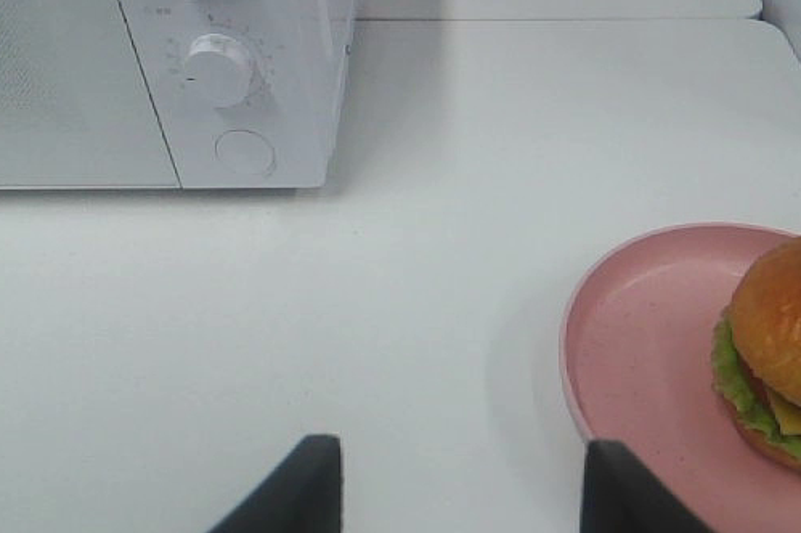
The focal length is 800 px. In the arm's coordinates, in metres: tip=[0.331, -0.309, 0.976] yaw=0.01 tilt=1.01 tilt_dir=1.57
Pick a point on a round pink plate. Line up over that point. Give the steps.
Round pink plate: pixel (642, 347)
Where the gripper would land: below the image
Error right in the image: about 0.105 m
Error up in the image: about 0.185 m
Image right, in the arm's axes = (cos(yaw), sin(yaw)) = (cos(0.01), sin(0.01)) = (1.000, 0.010)
Image up, in the arm's axes = (-sin(yaw), cos(yaw)) = (-0.010, 1.000)
Move = error right * image right + error up * image up = 0.105 * (1.000, 0.010) + 0.185 * (-0.010, 1.000) = (0.103, 0.186) m
New position = tip + move = (0.331, -0.309) + (0.103, 0.186) = (0.434, -0.123) m
Length of the move = sqrt(0.103^2 + 0.186^2) = 0.213 m
Lined up already (within 0.02 m)? 0.213 >= 0.02, so no
